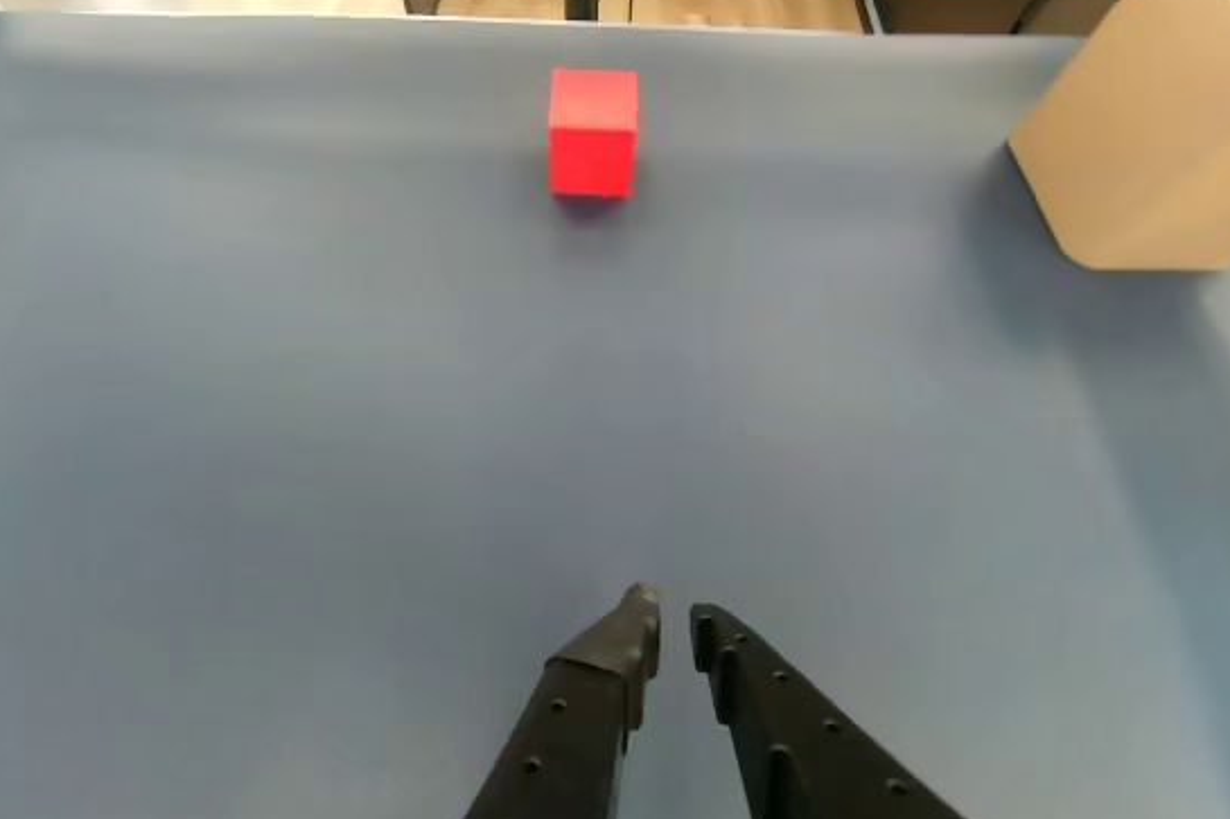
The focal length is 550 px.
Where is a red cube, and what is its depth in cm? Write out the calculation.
Pixel: (594, 100)
Edge pixels: (548, 131), (634, 134)
Size in the image = √((634 − 548)² + (134 − 131)²) = 86 px
True size ≈ 3.3 cm
Distance from the camera = focal length × true size / size in the image = 550 × 3.3 / 86 = 21.1 cm
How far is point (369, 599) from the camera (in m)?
0.178
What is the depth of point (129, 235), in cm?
22.7
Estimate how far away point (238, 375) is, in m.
0.205
